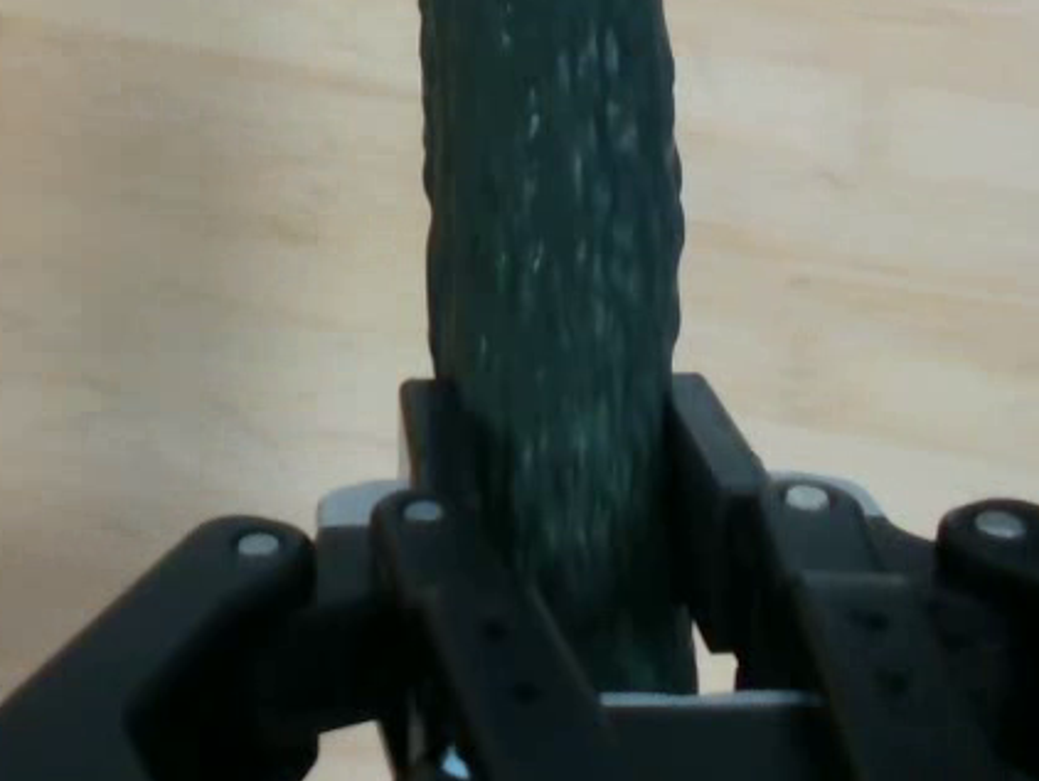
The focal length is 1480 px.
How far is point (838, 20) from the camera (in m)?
0.402
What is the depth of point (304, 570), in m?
0.143
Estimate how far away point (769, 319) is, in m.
0.377
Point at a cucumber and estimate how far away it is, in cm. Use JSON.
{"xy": [555, 242], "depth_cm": 17.5}
